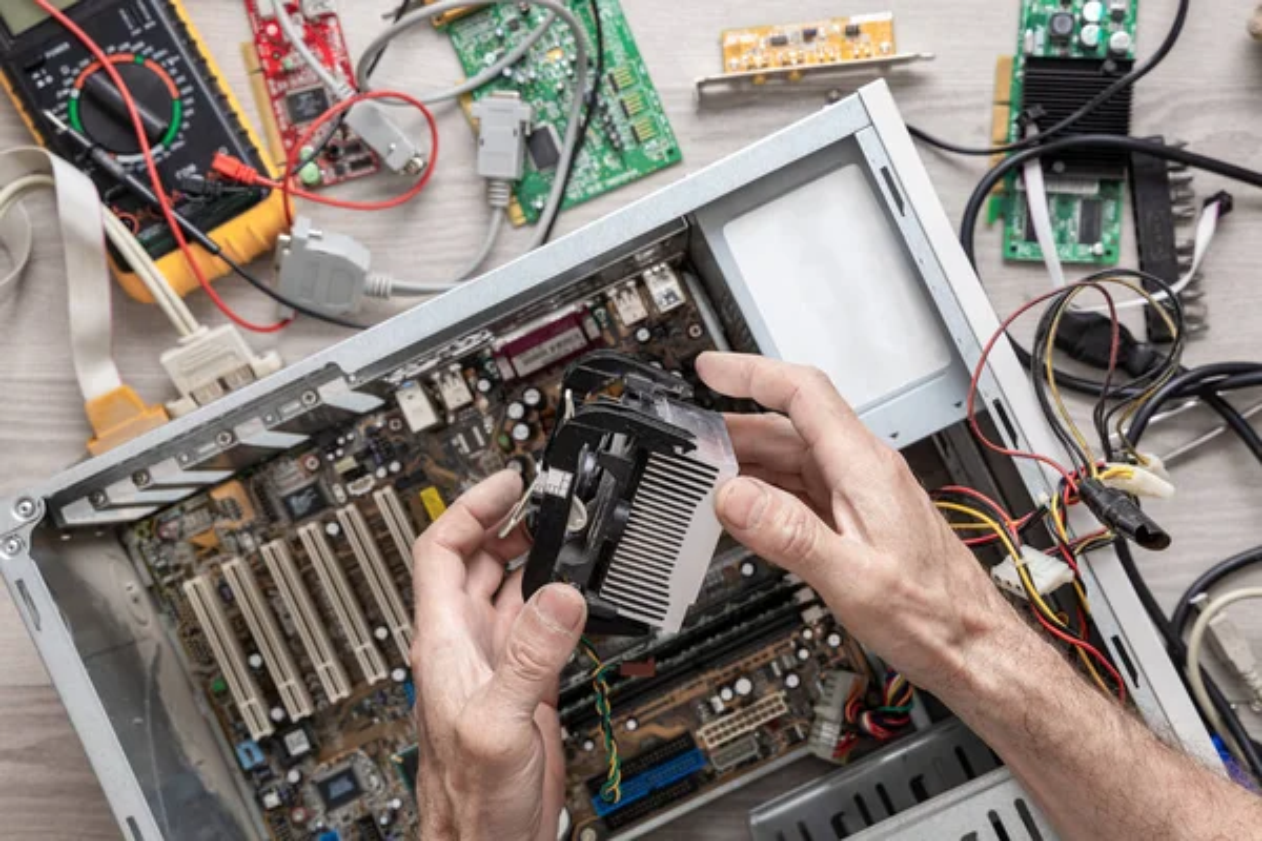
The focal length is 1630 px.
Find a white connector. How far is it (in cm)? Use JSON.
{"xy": [213, 366], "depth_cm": 81.7}
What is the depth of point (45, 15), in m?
0.83
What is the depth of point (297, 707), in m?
0.76
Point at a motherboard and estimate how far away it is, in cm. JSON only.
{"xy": [345, 591], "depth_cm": 75.7}
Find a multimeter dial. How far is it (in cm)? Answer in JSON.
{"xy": [112, 108], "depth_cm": 83.2}
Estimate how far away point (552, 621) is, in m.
0.64
